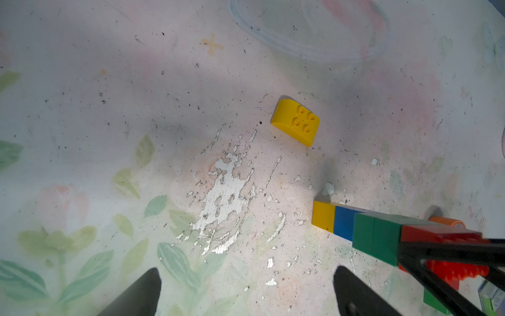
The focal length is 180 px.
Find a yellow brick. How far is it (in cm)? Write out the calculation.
Pixel: (293, 119)
Edge pixels: (276, 108), (316, 132)
Apparent span = sqrt((316 - 276)**2 + (132 - 108)**2) = 47 px
True span ~ 5.9 cm
Depth = focal length * true span / apparent span = 180 * 5.9 / 47 = 22.6 cm
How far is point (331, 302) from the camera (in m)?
0.259
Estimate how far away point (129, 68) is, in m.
0.174
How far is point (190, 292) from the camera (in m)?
0.196
